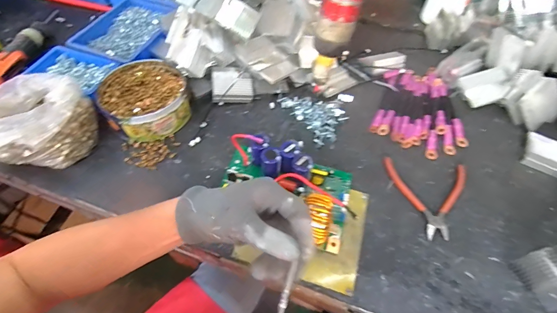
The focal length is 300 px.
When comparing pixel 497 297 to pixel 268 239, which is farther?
pixel 497 297

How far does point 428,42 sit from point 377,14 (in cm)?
15.3

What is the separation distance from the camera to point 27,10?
72.3 centimetres

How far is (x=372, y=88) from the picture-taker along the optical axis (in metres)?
0.623

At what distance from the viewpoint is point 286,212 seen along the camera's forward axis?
0.917 feet

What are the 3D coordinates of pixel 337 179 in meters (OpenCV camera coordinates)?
(0.096, 0.038, 0.488)

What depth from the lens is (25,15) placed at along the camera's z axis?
715mm

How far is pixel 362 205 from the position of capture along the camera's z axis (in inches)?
18.48

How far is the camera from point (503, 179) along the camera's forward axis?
50.3cm

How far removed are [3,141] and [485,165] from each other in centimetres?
75.3

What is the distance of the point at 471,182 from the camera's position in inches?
19.56

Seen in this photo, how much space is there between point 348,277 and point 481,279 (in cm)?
18.2

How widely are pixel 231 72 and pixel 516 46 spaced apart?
0.531m

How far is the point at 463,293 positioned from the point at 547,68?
462 mm

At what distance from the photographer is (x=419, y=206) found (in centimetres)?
46.6

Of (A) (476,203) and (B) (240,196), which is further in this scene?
(A) (476,203)

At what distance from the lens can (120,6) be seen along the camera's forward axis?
26.20 inches

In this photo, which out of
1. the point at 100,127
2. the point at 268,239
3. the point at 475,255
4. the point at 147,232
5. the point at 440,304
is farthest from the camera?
the point at 100,127

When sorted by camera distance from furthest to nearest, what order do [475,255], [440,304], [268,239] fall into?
[475,255], [440,304], [268,239]

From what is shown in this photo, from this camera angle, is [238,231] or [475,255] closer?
[238,231]

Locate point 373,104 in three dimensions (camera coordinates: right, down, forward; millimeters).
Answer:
(189, -103, 599)

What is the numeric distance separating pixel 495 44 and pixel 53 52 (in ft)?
2.768

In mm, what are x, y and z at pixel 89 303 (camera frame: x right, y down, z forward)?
(-654, 508, 1045)
